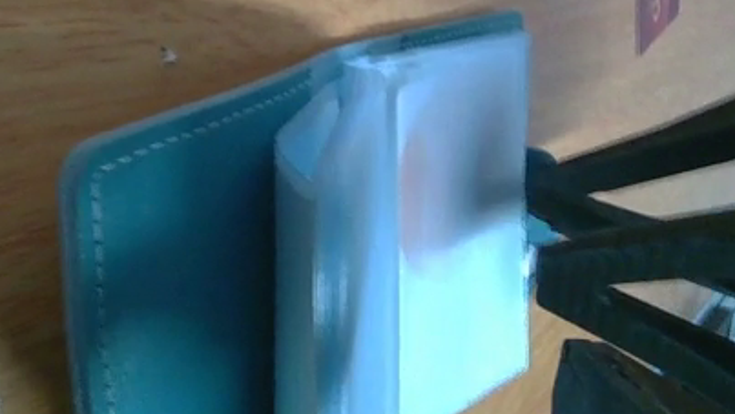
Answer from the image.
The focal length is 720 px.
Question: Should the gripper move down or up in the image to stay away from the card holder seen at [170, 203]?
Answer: Down

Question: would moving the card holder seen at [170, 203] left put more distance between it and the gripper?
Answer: Yep

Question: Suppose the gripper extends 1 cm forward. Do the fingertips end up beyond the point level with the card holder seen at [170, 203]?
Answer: Nope

